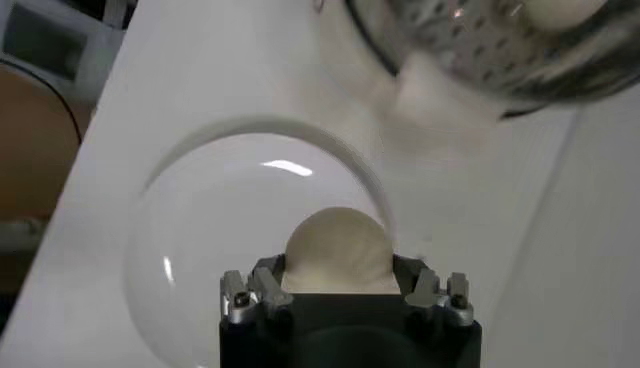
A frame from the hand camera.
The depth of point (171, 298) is 41.8 cm.
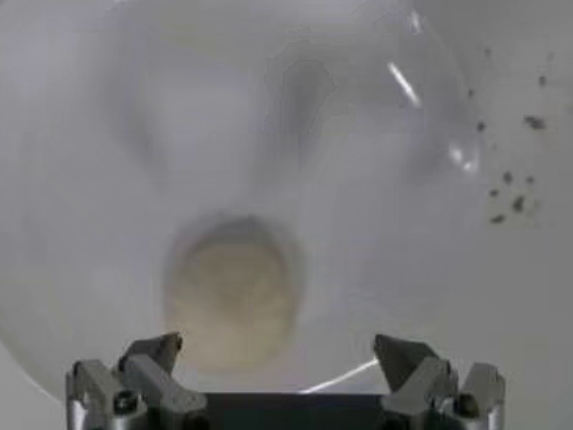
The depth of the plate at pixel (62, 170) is 29.8 cm.
